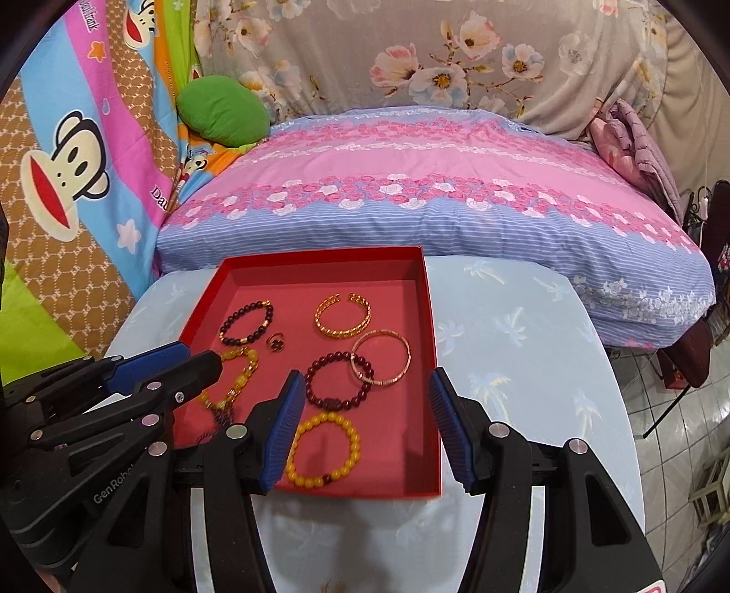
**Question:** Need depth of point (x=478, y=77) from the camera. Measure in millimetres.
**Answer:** 706 mm, roughly.

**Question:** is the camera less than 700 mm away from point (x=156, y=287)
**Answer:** Yes

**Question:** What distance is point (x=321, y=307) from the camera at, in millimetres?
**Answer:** Estimated at 305 mm.

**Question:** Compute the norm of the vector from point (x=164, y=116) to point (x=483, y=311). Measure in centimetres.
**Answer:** Roughly 82.5 cm in a straight line.

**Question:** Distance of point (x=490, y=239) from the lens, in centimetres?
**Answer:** That's 35.6 cm.

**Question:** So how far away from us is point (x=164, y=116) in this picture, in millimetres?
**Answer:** Roughly 455 mm from the viewpoint.

